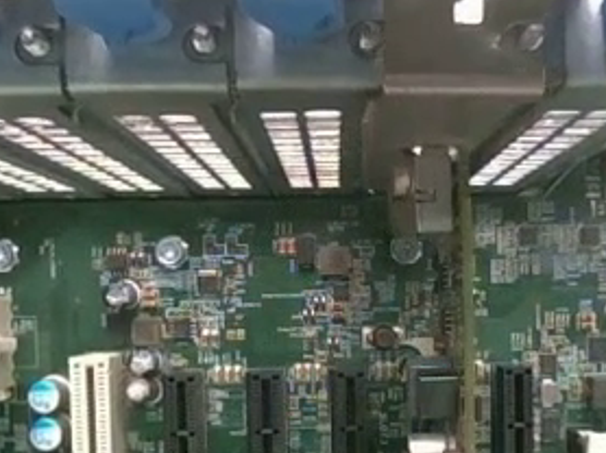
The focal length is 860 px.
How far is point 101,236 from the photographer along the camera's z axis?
220 mm

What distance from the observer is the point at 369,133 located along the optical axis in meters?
0.14

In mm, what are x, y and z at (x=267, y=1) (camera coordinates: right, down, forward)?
(-4, -25, 102)

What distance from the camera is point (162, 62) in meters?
0.11

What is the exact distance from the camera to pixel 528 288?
21.3 cm

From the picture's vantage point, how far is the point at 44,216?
22.1 cm

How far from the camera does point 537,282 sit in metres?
0.21

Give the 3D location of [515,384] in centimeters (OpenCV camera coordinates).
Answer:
(5.2, 3.9, 20.5)

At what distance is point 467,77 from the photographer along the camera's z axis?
11.1 centimetres

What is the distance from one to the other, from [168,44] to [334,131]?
0.04 m

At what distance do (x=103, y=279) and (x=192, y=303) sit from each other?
2.3 cm

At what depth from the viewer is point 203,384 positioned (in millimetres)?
213

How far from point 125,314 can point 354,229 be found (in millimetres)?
61

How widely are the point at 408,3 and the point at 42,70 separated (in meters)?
0.05

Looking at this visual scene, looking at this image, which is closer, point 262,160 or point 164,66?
point 164,66

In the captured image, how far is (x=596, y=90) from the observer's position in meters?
0.11

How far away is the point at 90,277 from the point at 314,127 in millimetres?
106

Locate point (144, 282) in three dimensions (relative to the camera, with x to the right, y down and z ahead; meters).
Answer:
(-0.039, 0.014, 0.218)

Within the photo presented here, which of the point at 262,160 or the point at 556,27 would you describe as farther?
the point at 262,160
